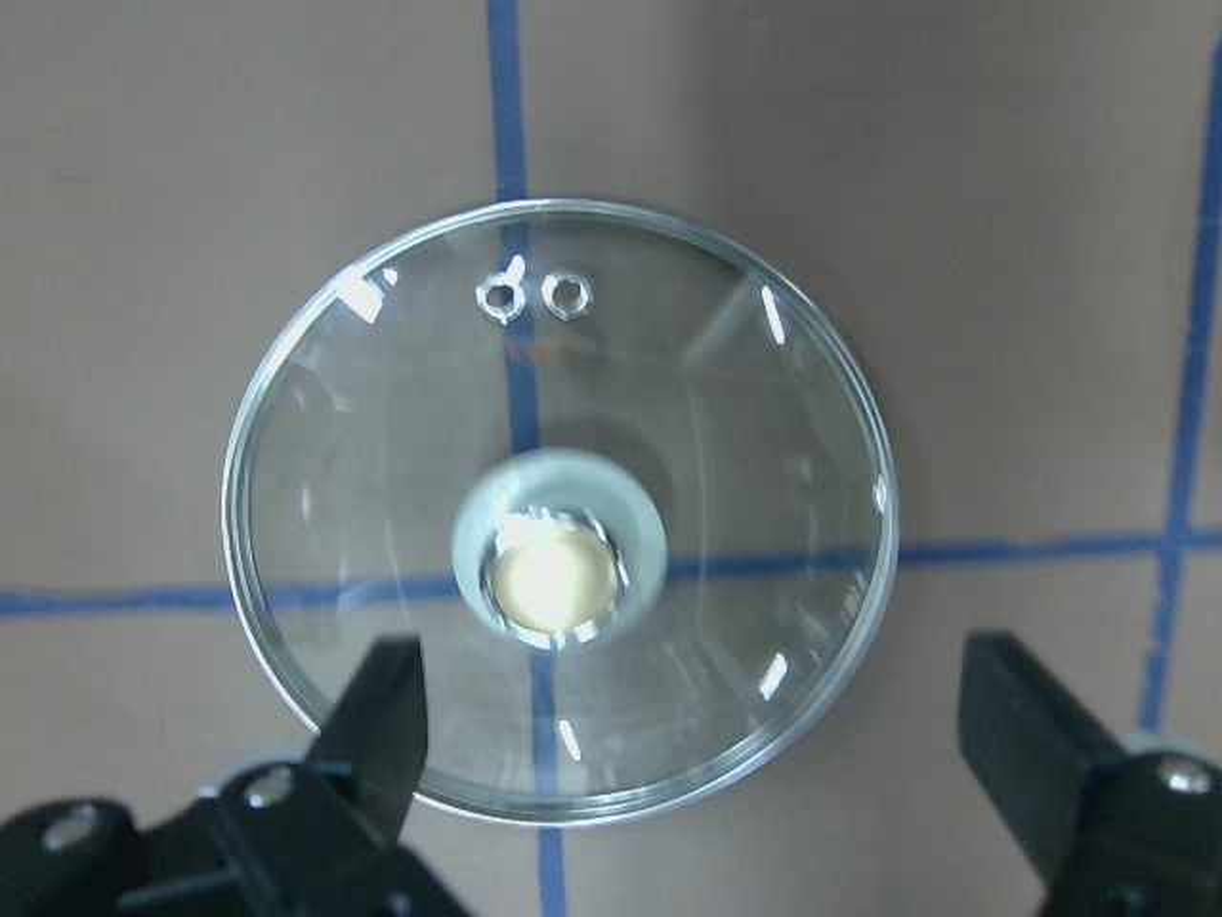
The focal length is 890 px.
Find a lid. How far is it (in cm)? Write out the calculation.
Pixel: (631, 344)
Opposite edges: (445, 219), (671, 807)
Span in pixels = sqrt((671 - 445)**2 + (807 - 219)**2) = 630 px
Physical span ~ 21.8 cm
Distance = focal length * physical span / span in pixels = 890 * 21.8 / 630 = 30.8 cm
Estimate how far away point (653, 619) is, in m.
0.309
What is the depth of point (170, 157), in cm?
28.3
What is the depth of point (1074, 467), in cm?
30.8
